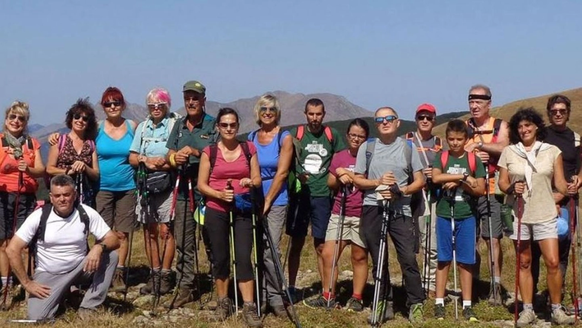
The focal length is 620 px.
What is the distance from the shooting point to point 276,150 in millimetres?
8430

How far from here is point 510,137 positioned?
8406 mm

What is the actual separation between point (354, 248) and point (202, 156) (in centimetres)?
251

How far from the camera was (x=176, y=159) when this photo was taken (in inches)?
337

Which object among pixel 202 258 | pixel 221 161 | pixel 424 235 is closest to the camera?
pixel 221 161

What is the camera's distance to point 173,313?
877cm

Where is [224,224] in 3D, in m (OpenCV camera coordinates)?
(-0.85, 0.78, 8.05)

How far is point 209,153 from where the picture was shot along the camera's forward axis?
7.98 metres

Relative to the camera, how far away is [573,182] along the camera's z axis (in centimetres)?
816

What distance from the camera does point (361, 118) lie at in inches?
351

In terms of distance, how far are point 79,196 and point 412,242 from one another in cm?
477

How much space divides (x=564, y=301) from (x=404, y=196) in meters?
3.41

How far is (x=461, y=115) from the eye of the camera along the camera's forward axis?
204ft

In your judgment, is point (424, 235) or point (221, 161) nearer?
point (221, 161)

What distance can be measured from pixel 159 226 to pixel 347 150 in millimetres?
2978

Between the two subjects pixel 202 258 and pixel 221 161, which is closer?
pixel 221 161

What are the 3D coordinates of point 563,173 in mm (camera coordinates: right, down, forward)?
(3527, 127, 8070)

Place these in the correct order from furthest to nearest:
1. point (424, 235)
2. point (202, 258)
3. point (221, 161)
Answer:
point (202, 258)
point (424, 235)
point (221, 161)

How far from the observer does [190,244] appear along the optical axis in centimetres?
905

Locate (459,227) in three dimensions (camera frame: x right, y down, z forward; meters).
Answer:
(2.24, 0.85, 8.33)

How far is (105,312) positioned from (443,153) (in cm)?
495

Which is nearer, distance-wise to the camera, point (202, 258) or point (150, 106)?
point (150, 106)

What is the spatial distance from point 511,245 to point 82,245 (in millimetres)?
9570
